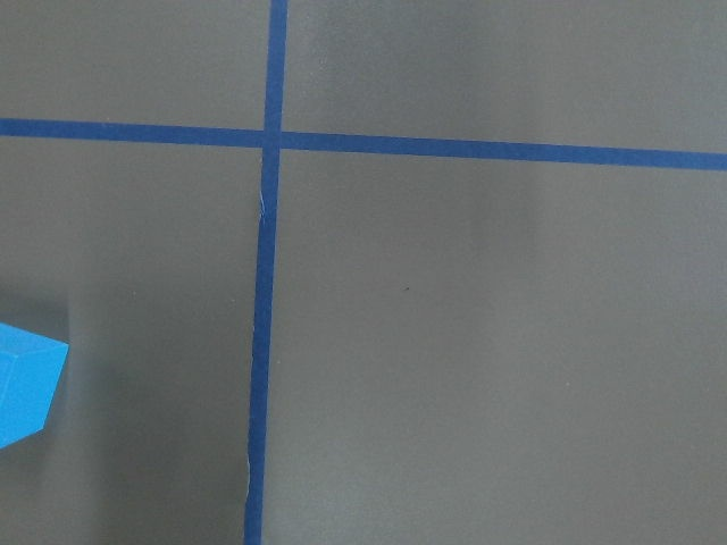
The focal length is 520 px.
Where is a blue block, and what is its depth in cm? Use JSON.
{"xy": [31, 358], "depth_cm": 26.3}
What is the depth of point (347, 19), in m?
0.310
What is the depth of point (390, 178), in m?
0.310
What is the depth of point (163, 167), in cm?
30.4
